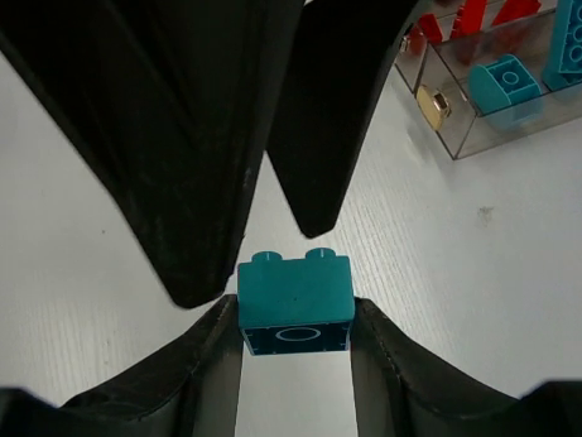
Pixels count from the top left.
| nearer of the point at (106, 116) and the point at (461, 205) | point at (106, 116) |
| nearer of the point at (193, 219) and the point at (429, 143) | point at (193, 219) |
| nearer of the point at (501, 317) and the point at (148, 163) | point at (148, 163) |
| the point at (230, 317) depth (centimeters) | 13 |
